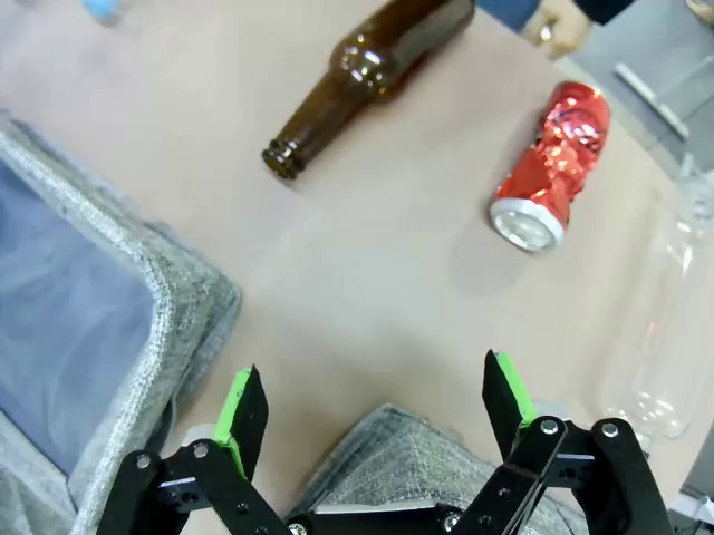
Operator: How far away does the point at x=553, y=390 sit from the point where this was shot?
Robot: About 10.3 in.
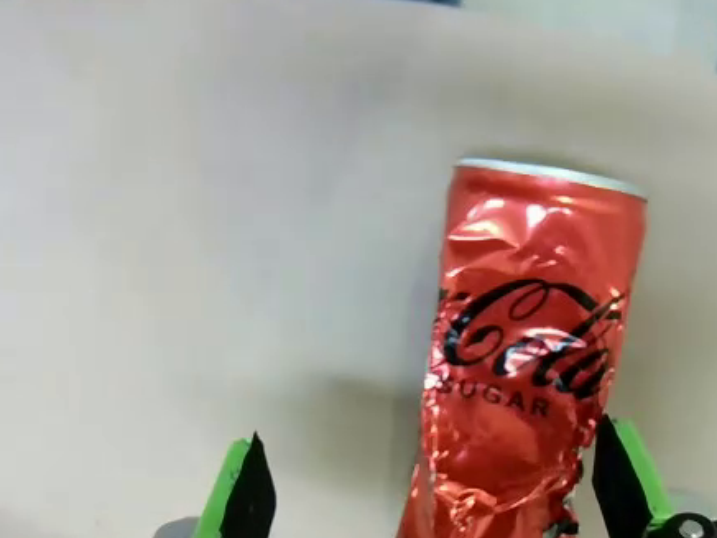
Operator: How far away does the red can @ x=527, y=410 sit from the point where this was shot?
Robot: About 5.2 in.
